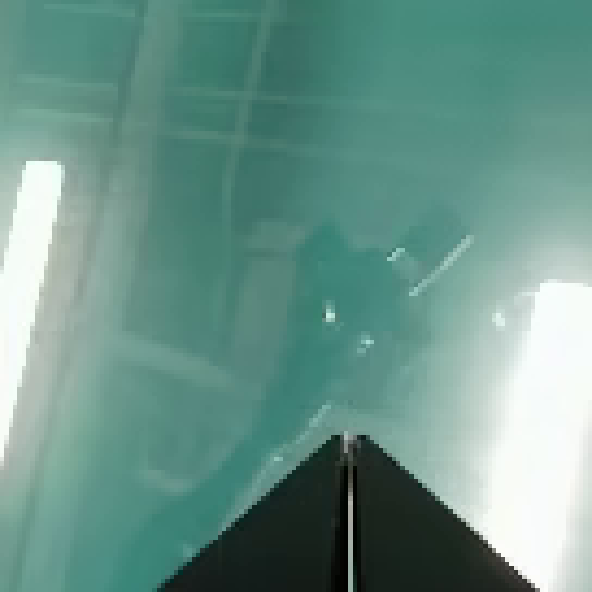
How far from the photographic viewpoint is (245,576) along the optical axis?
114 mm

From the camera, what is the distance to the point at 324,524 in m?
0.131

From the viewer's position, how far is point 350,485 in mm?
148

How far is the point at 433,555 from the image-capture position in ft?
0.394

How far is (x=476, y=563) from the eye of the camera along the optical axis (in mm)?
118

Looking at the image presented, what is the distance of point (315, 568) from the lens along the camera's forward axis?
121mm

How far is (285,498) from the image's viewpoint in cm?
14.0

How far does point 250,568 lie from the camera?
11.7 centimetres
